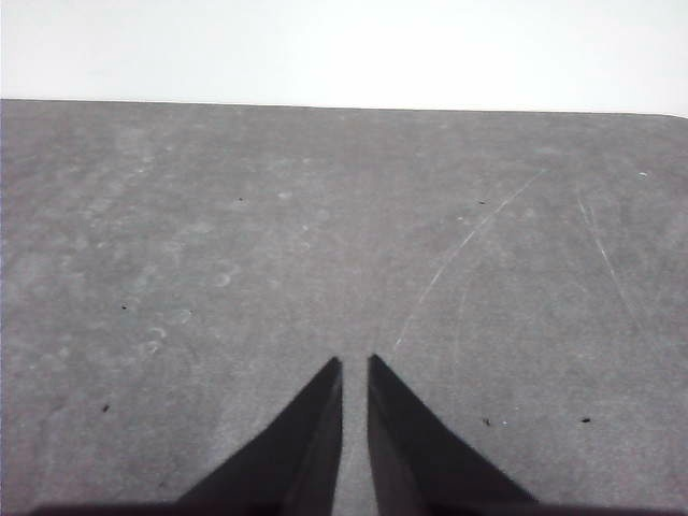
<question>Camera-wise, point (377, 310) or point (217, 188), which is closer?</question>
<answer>Point (377, 310)</answer>
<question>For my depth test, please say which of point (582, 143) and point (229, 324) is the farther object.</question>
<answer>Point (582, 143)</answer>
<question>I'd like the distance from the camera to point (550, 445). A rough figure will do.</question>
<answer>About 24 cm</answer>
